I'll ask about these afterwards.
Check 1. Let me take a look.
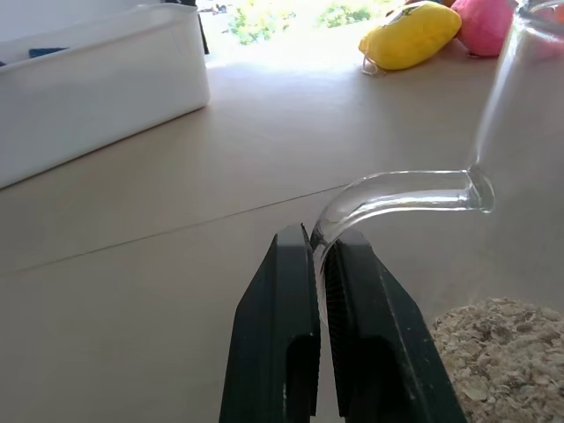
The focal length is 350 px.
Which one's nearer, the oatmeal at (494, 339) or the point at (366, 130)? The oatmeal at (494, 339).
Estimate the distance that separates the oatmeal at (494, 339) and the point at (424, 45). 33.8 centimeters.
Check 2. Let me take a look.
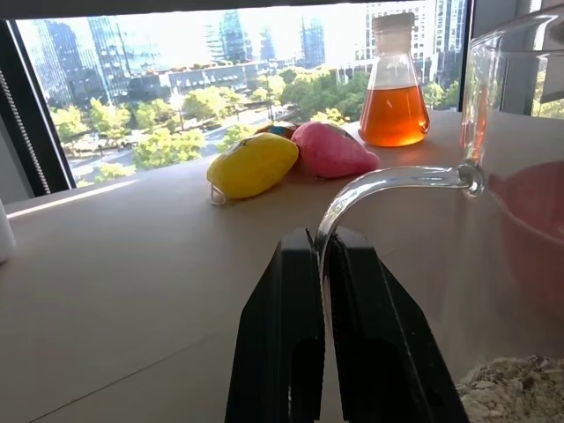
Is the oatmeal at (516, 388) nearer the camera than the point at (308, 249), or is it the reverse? The point at (308, 249).
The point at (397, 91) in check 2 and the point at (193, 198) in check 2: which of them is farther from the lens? The point at (397, 91) in check 2.
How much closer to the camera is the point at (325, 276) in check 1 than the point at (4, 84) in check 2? 48.6 centimeters.
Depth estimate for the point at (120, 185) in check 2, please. 47.0 centimeters.
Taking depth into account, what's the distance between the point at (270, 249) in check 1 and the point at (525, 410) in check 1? 8.9 centimeters.
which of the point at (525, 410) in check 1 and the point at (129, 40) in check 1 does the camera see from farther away The point at (129, 40) in check 1.
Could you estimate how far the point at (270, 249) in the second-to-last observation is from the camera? 7.9 centimeters.
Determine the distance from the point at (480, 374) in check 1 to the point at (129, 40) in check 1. 31.6 centimeters.
